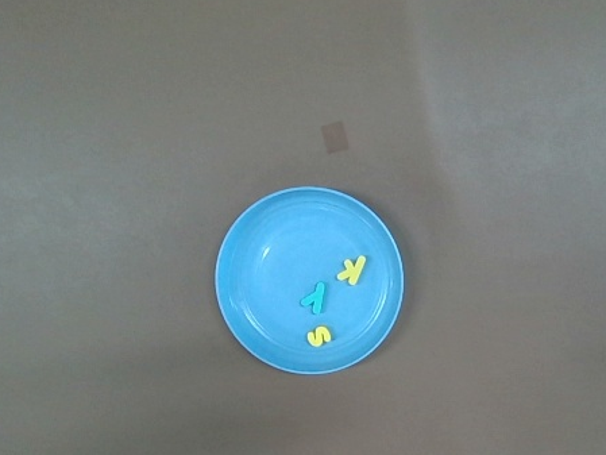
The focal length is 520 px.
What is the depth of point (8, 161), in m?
0.555
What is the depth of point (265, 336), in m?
0.573
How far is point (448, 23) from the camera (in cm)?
53.4
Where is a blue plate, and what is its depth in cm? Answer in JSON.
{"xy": [255, 292], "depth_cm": 57.1}
